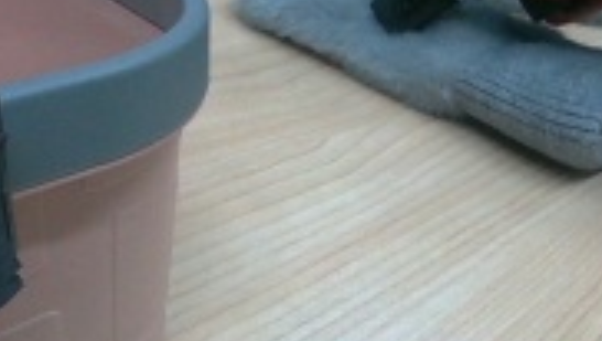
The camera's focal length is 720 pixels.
<question>At what distance from the camera does the spot at pixel (97,319) appear? Give it in m. Answer in JSON.</question>
<answer>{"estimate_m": 0.137}</answer>
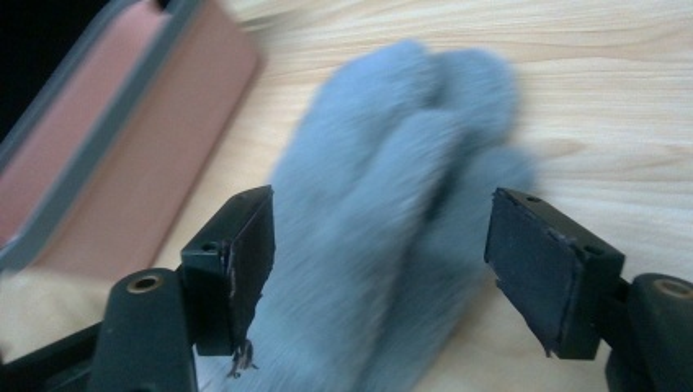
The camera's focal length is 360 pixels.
<question>At what distance from the camera does the spot at pixel (688,257) appear? Give it in m. Answer in JSON.</question>
<answer>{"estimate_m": 0.125}</answer>
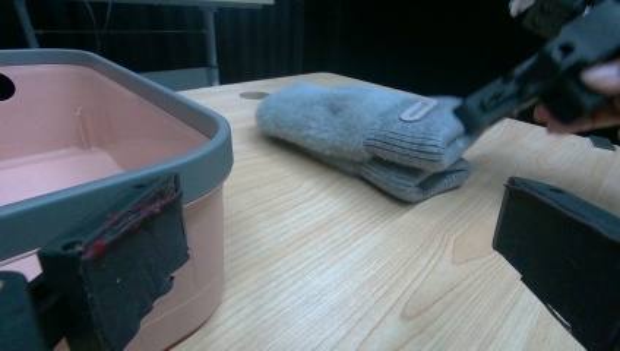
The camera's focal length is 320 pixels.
<question>At what distance from the camera does the spot at pixel (199,271) appear? Give it in m. Answer in JSON.</question>
<answer>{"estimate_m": 0.132}</answer>
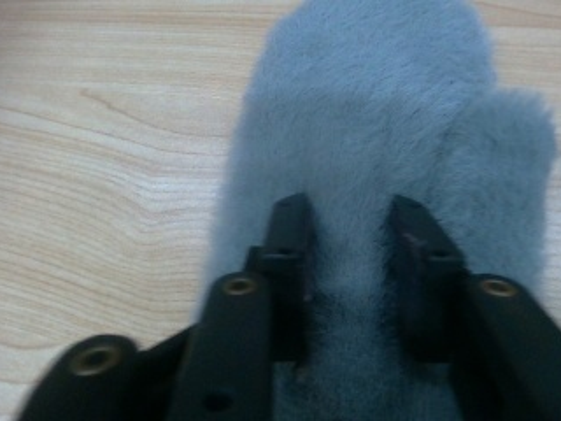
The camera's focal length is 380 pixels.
<question>At what distance from the camera does the spot at pixel (491,67) appear? Give it in m. Answer in JSON.</question>
<answer>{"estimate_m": 0.124}</answer>
